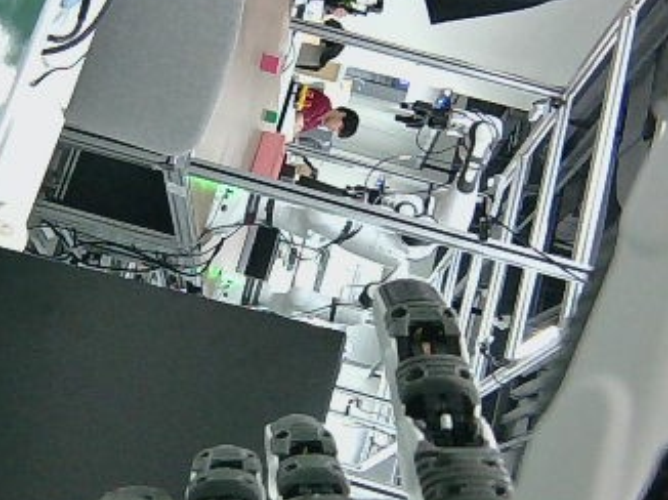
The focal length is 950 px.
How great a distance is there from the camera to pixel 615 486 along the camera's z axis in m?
0.079

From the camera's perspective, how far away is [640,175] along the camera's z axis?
9.0 centimetres

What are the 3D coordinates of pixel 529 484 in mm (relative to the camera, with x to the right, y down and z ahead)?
(17, 21, 86)

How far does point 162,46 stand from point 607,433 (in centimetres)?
166.6

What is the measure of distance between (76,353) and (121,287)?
0.055 meters

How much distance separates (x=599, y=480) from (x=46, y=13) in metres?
0.245

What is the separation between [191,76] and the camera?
5.507ft

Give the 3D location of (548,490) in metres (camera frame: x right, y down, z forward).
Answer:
(0.018, 0.021, 0.084)

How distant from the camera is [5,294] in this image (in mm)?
663

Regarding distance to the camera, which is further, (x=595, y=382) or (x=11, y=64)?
(x=11, y=64)

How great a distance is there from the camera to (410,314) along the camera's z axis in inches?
8.77

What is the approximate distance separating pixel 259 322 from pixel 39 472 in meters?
0.180

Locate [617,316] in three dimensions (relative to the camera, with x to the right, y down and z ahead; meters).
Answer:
(0.025, 0.006, 0.085)

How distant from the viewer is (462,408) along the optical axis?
203mm

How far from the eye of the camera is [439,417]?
198 mm

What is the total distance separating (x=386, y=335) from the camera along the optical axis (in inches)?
8.83

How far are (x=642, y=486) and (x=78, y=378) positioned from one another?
60.3 centimetres

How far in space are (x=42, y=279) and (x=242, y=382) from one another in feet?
0.538

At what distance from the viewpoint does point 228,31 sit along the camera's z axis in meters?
1.685
